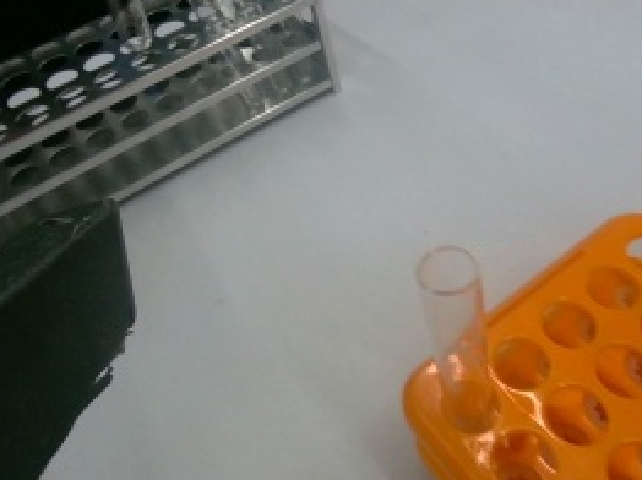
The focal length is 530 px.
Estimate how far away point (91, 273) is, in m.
0.077
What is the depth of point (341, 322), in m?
0.255
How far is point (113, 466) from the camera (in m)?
0.227
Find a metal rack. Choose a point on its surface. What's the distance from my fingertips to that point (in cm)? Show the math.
Where the fingertips would meet: pixel (396, 251), depth ≈ 11.2 cm
Metal rack: pixel (96, 89), depth ≈ 29.7 cm
Forward = object depth − fingertip depth = 29.7 − 11.2 = 18.5 cm
Right of the fingertips ≈ -15.3 cm
Down from the fingertips ≈ -8.0 cm
Distance = √(forward² + right² + down²) = √(18.5² + (-15.3)² + (-8.0)²) = 25.3 cm
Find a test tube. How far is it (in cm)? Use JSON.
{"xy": [447, 270], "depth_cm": 12.6}
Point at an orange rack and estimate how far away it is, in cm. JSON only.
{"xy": [621, 434], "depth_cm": 15.5}
